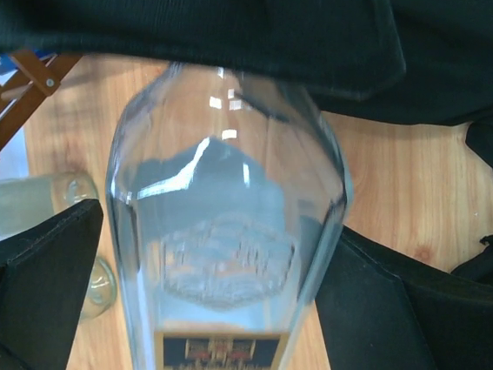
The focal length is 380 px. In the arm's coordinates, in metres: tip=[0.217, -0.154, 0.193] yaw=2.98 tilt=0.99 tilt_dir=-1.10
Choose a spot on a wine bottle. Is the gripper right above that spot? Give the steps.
Wine bottle: pixel (228, 238)
Going straight down, the gripper lands at: (364, 169)
Gap right in the picture ≈ 0.042 m (measured parallel to the ground, though from here the point appears left of the landing spot)
Gap up in the picture ≈ 0.006 m (measured parallel to the ground, though from here the point appears below the landing spot)
Picture right, in the arm's axes = (cos(yaw), sin(yaw)) = (cos(2.98), sin(2.98)) = (-0.987, 0.161)
Picture up, in the arm's axes = (-sin(yaw), cos(yaw)) = (-0.161, -0.987)
Move = gap right · picture right + gap up · picture up = 0.042 · (-0.987, 0.161) + 0.006 · (-0.161, -0.987) = (-0.042, 0.001) m
Goal = tip + move = (0.217, -0.154) + (-0.042, 0.001) = (0.175, -0.153) m
Length of the move = √((-0.042)² + 0.001²) = 0.042 m
Lined up (within 0.02 m)? 0.042 ≥ 0.02, so no
